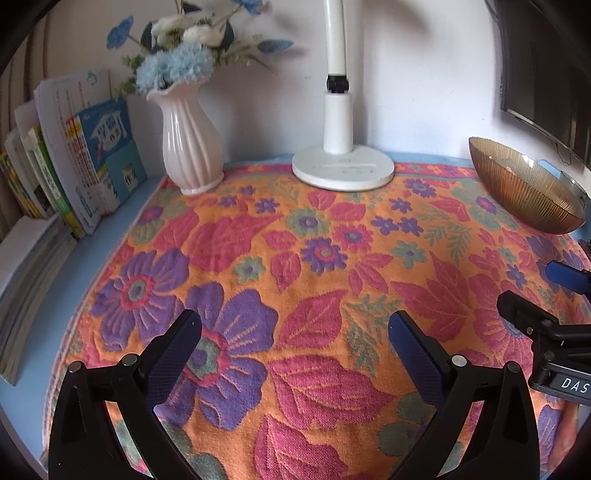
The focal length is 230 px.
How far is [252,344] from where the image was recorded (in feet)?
0.463

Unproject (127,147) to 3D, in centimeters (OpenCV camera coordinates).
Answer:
(-34.7, -20.7, 34.8)

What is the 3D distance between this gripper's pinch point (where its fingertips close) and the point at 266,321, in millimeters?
35

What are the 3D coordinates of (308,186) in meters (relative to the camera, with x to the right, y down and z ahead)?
(0.021, -0.079, 0.292)

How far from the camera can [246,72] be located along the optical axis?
1.021 ft

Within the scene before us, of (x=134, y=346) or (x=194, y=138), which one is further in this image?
(x=194, y=138)

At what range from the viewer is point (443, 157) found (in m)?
0.379

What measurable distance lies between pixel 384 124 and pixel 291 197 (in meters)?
0.283

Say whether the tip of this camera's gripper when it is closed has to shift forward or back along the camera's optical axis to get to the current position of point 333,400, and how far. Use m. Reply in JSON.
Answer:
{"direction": "back", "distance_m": 0.022}

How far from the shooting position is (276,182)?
304mm

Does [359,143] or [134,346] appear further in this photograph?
[359,143]

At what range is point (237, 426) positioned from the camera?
0.322ft

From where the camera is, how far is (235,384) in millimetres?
119

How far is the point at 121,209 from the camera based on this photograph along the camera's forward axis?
0.337 m

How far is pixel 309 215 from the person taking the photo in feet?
0.800

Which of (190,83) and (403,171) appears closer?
(190,83)

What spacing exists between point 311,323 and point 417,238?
13.9 centimetres

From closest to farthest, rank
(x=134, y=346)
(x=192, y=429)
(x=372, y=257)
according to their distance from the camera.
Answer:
(x=192, y=429) → (x=134, y=346) → (x=372, y=257)

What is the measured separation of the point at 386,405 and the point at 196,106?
37.3cm

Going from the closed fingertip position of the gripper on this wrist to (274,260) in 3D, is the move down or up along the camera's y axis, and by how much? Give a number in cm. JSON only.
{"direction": "up", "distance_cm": 2.3}

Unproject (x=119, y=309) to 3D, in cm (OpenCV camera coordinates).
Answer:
(-15.7, 5.7, 15.7)

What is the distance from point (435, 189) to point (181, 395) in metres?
0.370

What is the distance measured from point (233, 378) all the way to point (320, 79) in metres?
0.442

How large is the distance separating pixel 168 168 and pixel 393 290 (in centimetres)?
31.9

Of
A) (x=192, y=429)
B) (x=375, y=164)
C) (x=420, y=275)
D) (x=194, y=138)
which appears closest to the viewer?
(x=192, y=429)

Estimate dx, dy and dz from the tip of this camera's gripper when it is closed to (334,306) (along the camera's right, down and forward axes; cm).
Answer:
(3.1, 0.9, 2.9)

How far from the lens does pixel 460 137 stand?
14.92 inches
